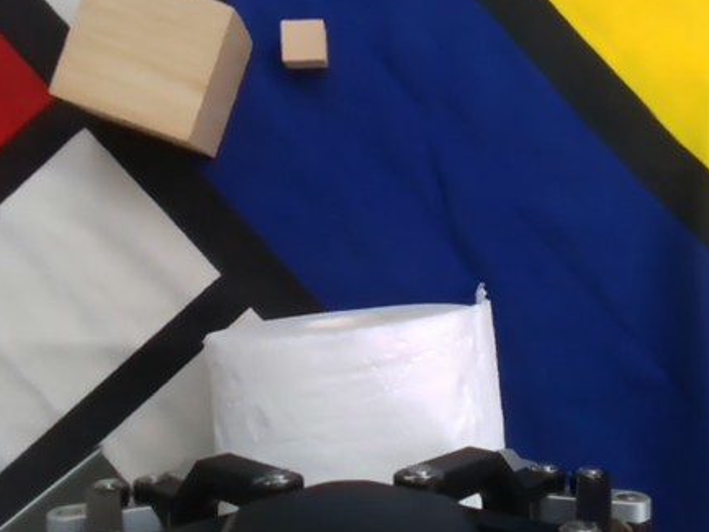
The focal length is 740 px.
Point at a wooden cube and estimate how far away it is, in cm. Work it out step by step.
Position in the image: (149, 56)
Endpoints: (70, 25), (237, 87)
Size in the image = sqrt((237 - 70)**2 + (87 - 25)**2) = 178 px
True size ~ 7.5 cm
Distance from the camera = focal length * true size / size in the image = 740 * 7.5 / 178 = 31.2 cm
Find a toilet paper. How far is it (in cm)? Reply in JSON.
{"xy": [356, 392], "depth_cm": 21.4}
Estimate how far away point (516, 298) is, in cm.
36.4
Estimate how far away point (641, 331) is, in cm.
36.3
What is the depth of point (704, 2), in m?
0.367
